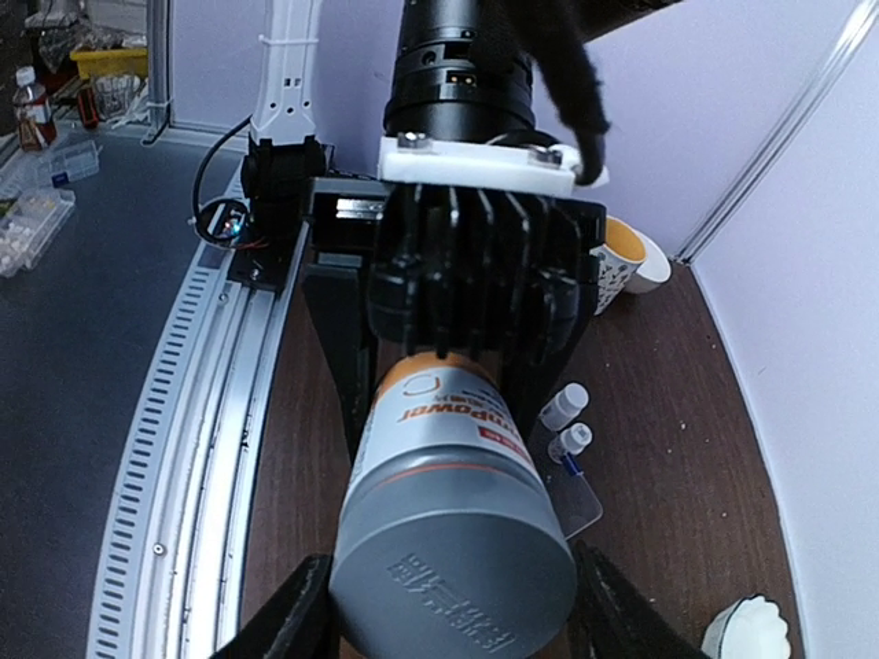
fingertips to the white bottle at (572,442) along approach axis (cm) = 30.8
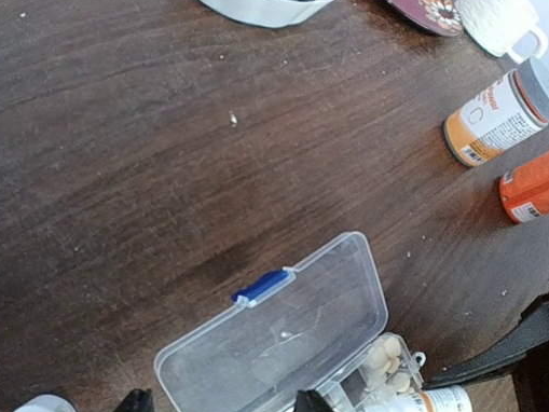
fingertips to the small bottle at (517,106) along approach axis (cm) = 15.7
